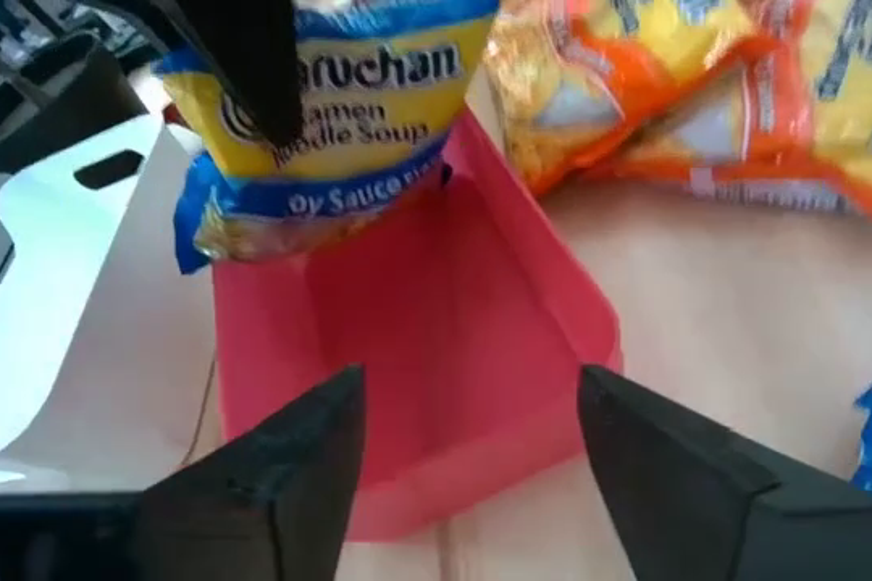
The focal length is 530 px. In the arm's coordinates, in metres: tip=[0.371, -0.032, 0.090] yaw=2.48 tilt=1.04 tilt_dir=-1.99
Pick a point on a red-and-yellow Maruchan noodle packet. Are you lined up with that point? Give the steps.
Red-and-yellow Maruchan noodle packet: at (803, 136)
Going straight down, the gripper lands at: (563, 504)
Offset right in the picture ≈ 0.109 m
Offset up in the picture ≈ 0.106 m
Picture right, in the arm's axes = (cos(yaw), sin(yaw)) = (cos(2.48), sin(2.48)) = (-0.789, 0.614)
Picture up, in the arm's axes = (-sin(yaw), cos(yaw)) = (-0.614, -0.789)
Move = offset right · picture right + offset up · picture up = 0.109 · (-0.789, 0.614) + 0.106 · (-0.614, -0.789) = (-0.151, -0.017) m
New position = tip + move = (0.371, -0.032) + (-0.151, -0.017) = (0.220, -0.049) m
Length of the move = √((-0.151)² + (-0.017)²) = 0.152 m
Lined up (within 0.02 m)? 0.152 ≥ 0.02, so no
